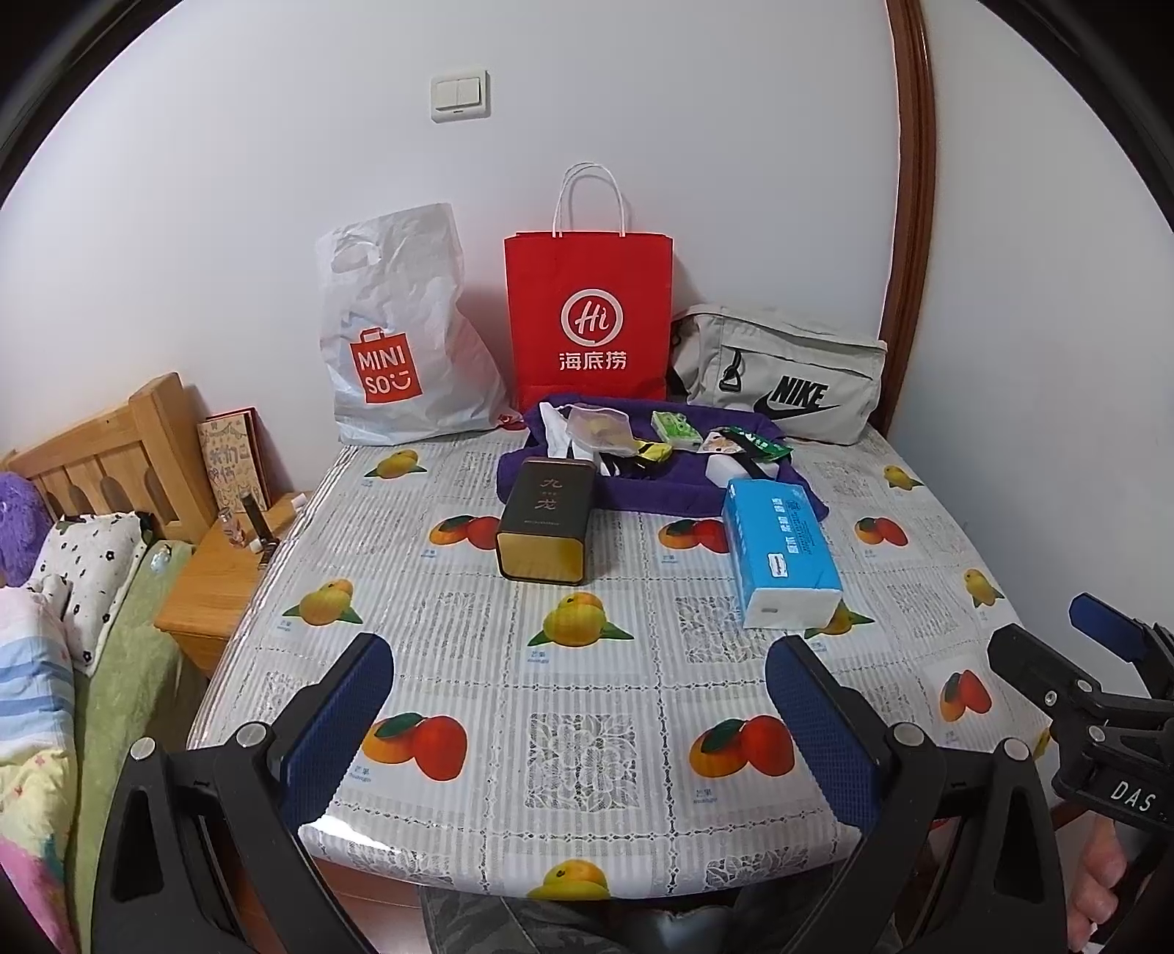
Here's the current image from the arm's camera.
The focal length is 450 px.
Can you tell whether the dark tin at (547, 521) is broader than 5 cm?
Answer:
Yes
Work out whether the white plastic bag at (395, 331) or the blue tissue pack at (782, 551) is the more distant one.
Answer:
The white plastic bag is farther.
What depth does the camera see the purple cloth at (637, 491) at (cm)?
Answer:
About 49.0 cm.
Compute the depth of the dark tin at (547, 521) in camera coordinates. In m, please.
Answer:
Maybe 0.397 m.
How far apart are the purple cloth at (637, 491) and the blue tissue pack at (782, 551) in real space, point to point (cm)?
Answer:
The distance is about 17.6 cm.
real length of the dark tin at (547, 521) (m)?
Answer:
I'd put the dark tin at (547, 521) at 0.128 m.
